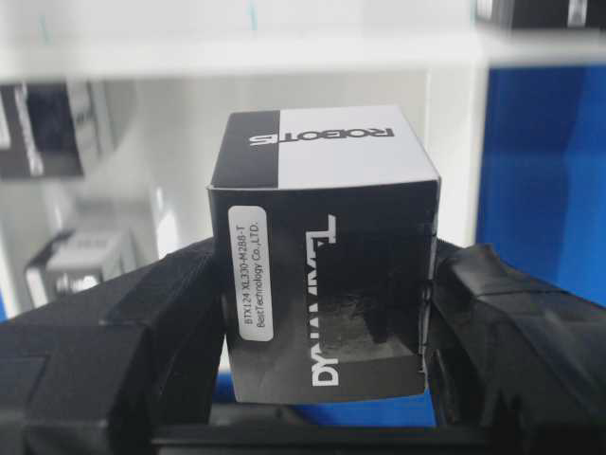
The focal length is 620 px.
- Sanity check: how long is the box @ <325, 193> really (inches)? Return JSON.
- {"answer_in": 3.0}
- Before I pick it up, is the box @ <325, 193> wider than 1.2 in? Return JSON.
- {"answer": true}
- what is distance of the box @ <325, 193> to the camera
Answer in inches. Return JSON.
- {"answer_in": 4.9}
